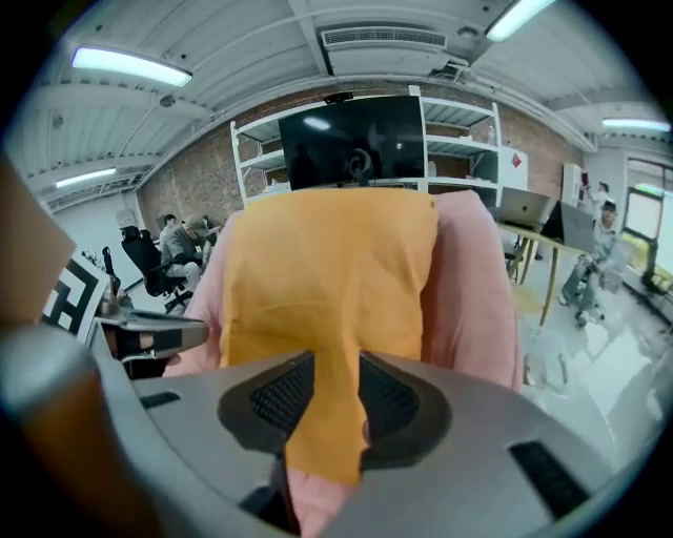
What's the range from the camera to pixel column 445, row 138 (mm)? Roughly is fine.
=> 1092 mm
Of pixel column 389, row 148 and pixel column 210, row 222, is the latter farther from the camera?
=> Yes
Measure how much further back pixel column 225, row 149 is relative to pixel column 340, row 131. Give it in mm. Roughly is fine.
=> 762 mm
Looking at this photo, what's the depth of pixel column 468, row 273 (mm)? Roughly is fine.
=> 188 mm
